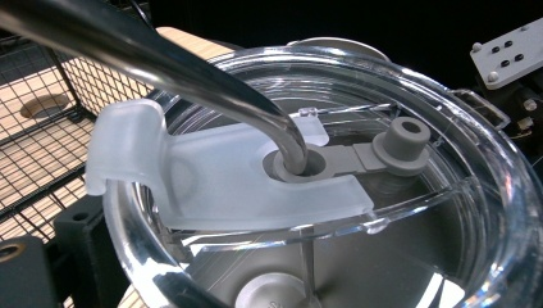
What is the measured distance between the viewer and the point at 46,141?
0.283 m

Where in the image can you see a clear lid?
[333, 212]

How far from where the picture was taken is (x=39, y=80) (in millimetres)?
364

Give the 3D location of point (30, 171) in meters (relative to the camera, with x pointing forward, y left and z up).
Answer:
(0.256, 0.225, -0.016)

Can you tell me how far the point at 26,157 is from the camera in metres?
0.268

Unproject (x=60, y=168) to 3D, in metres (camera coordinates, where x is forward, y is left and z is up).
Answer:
(0.257, 0.197, -0.014)

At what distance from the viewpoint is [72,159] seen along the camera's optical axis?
0.266 meters

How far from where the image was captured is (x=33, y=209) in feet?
0.744

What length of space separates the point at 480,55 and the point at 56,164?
37.1cm

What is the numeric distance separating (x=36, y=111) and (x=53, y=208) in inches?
6.65

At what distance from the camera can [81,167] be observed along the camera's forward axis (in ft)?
0.435

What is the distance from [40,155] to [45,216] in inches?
3.16

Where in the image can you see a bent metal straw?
[194,71]

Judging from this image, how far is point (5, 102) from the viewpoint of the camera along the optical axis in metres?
0.329

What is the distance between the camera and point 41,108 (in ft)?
1.087
